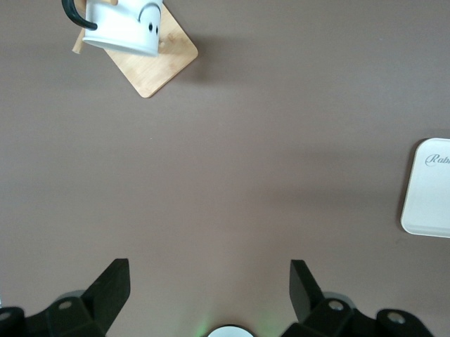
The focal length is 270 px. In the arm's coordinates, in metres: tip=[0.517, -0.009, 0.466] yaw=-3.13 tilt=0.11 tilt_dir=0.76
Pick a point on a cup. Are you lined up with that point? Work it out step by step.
Cup: pixel (127, 26)
Spot straight below the gripper: (239, 164)
Offset right in the image ≈ -0.120 m
Offset up in the image ≈ 0.207 m
Image right, in the arm's axes = (cos(yaw), sin(yaw)) = (cos(-3.13), sin(-3.13)) = (-1.000, -0.012)
Image up, in the arm's axes = (-sin(yaw), cos(yaw)) = (0.012, -1.000)
Move = offset right · image right + offset up · image up = -0.120 · (-1.000, -0.012) + 0.207 · (0.012, -1.000) = (0.122, -0.206) m
Goal = tip + move = (0.517, -0.009) + (0.122, -0.206) = (0.639, -0.215) m
Length of the move = √(0.122² + (-0.206)²) = 0.239 m
Lined up (within 0.02 m)? 0.239 ≥ 0.02, so no
